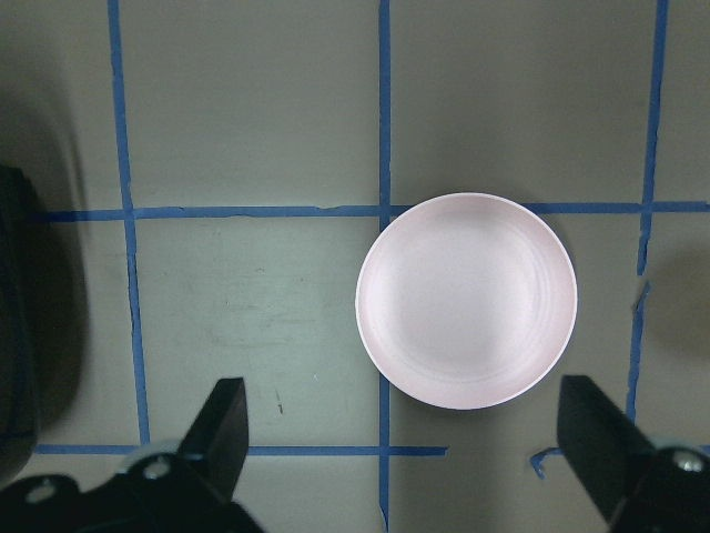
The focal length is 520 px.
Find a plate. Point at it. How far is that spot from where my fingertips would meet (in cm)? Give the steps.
Where the fingertips would meet: at (401, 390), depth ≈ 15.9 cm
Plate: at (467, 293), depth ≈ 47.9 cm
Forward = object depth - fingertip depth = 47.9 - 15.9 = 32.0 cm
Right of the fingertips ≈ 8.4 cm
Down from the fingertips ≈ -1.2 cm
Straight-line distance = √(forward² + right² + down²) = √(32.0² + 8.4² + (-1.2)²) = 33.1 cm
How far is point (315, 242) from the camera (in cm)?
47.9
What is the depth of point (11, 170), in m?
0.470
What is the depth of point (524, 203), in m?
0.468
